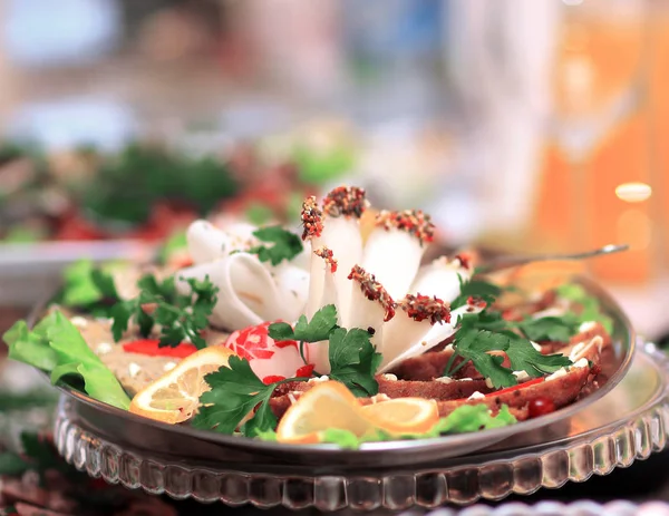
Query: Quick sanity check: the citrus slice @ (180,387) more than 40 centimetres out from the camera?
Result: yes
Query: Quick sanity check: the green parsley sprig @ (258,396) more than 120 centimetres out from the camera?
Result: no
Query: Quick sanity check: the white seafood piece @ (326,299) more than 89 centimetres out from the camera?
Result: no
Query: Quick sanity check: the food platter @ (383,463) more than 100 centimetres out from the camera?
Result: no
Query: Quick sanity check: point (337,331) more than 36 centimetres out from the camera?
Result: yes
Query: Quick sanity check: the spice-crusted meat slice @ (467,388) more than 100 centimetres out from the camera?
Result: no
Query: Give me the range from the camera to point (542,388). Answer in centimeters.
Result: 64.9 centimetres
